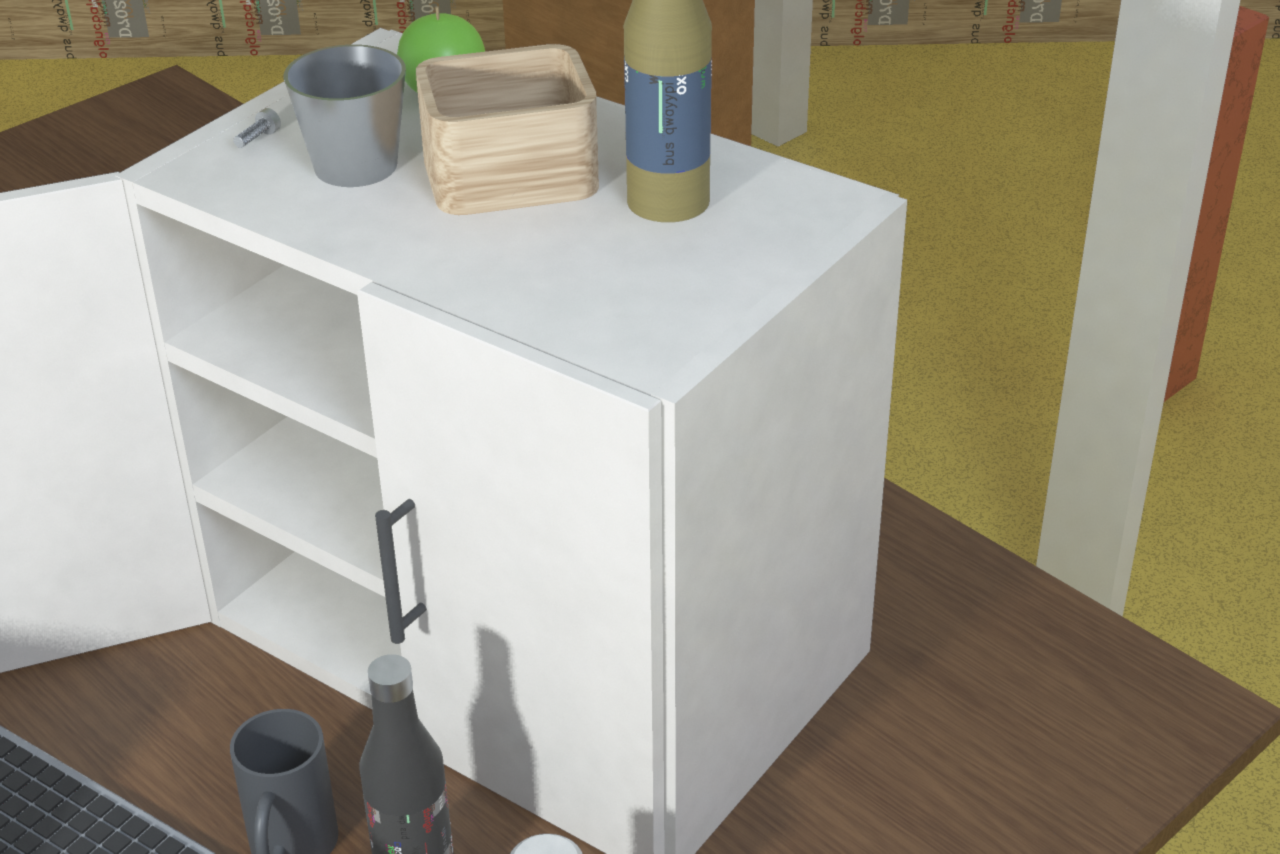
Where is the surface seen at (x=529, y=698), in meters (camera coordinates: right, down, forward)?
(-0.083, 0.203, 1.436)

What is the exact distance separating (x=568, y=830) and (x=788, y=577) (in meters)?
0.27

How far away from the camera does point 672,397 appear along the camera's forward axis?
1201 mm

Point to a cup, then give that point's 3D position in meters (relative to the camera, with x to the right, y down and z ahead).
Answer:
(349, 125), at (-0.207, -0.215, 1.371)

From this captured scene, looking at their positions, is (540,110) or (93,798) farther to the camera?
(93,798)

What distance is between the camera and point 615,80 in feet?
9.45

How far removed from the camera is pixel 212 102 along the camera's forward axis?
2475 millimetres

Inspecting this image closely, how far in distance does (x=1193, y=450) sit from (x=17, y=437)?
1.88 m

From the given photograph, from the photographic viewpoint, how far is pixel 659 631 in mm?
1317

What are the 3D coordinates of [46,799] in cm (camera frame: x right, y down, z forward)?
(-46.8, 29.4, 151.6)

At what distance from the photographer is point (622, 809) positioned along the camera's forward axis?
1.44 m

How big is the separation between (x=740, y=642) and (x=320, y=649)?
41.8 centimetres

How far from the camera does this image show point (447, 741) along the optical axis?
1538 millimetres

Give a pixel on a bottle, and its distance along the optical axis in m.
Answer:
[402,769], 1.351 m

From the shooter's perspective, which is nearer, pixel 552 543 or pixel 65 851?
pixel 552 543

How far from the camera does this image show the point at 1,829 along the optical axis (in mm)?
1496

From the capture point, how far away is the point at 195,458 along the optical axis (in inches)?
62.54

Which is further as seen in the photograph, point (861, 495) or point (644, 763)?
point (861, 495)

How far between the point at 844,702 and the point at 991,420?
4.530ft
